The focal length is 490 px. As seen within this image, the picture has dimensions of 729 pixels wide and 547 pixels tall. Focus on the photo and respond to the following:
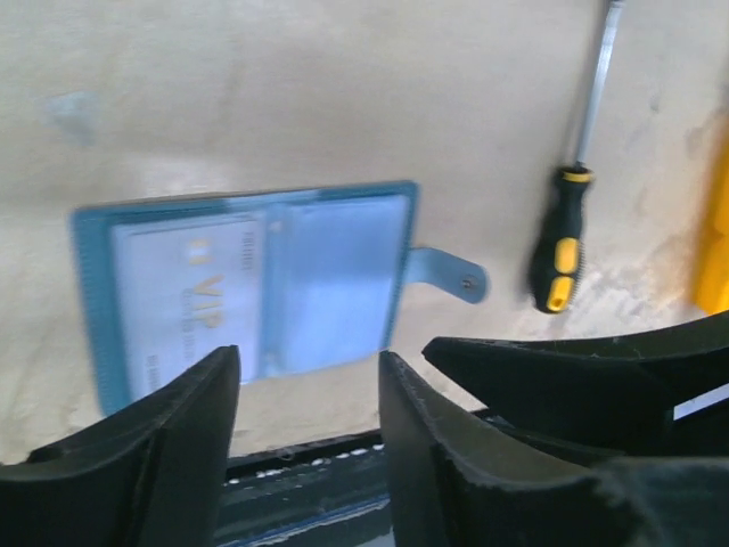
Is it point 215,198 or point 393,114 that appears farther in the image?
point 393,114

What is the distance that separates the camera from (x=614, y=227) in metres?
0.386

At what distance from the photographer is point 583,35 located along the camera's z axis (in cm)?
26.7

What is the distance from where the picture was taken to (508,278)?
34.3cm

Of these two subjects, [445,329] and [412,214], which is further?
[445,329]

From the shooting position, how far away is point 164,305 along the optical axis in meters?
0.197

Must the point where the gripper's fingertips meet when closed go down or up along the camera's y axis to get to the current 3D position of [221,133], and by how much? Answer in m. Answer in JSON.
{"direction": "up", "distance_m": 0.080}

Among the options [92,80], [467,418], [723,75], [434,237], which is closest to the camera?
[467,418]

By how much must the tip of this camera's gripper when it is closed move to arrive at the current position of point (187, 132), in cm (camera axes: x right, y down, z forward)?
(-4.9, -7.8, 3.2)

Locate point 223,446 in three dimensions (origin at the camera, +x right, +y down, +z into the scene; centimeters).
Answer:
(-3.6, 4.3, 12.0)

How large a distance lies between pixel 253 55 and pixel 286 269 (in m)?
0.092

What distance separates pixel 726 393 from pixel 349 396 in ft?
0.644

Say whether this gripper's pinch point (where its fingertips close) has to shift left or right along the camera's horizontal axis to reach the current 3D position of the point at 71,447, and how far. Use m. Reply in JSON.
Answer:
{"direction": "left", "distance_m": 0.028}

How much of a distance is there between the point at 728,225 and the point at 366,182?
1.268 feet

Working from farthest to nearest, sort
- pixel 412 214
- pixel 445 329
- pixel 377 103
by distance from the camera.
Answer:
pixel 445 329 > pixel 412 214 > pixel 377 103

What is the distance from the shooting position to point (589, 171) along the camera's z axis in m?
0.304

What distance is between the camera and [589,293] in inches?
16.45

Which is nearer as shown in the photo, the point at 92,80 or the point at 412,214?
the point at 92,80

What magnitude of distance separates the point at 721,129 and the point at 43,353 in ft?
1.585

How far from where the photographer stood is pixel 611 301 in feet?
1.470

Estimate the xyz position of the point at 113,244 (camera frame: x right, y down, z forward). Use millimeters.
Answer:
(-95, -11, 178)

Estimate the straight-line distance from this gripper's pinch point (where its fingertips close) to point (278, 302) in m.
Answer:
0.090

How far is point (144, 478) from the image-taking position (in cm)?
6.9

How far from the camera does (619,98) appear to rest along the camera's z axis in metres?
0.310

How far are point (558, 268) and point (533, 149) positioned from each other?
0.081 meters

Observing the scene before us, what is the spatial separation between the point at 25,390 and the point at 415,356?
22.2 centimetres

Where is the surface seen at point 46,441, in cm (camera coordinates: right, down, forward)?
(-14.3, 7.5, 20.8)
